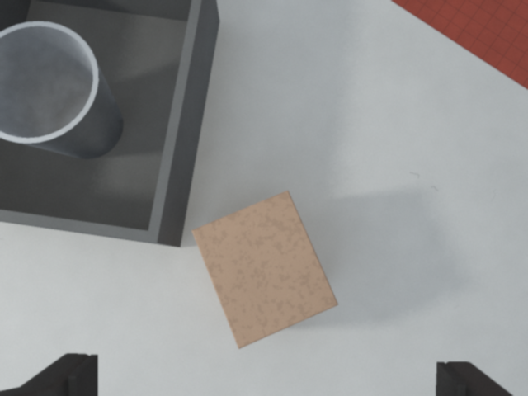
Say whether the bin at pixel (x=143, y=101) is less than 200 mm from the pincer tips.
a) No
b) Yes

a

Say whether the box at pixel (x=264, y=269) is less than 300 mm from the pincer tips.
a) Yes
b) No

a

Say whether the cup is less than 100 mm from the pincer tips.
a) No
b) Yes

a

Say whether the spot at pixel (x=498, y=318) is less than 200 mm from the pincer tips.
a) Yes
b) No

b

Say whether the spot at pixel (x=205, y=385) is less than 74 mm from the pincer tips.
a) No
b) Yes

a

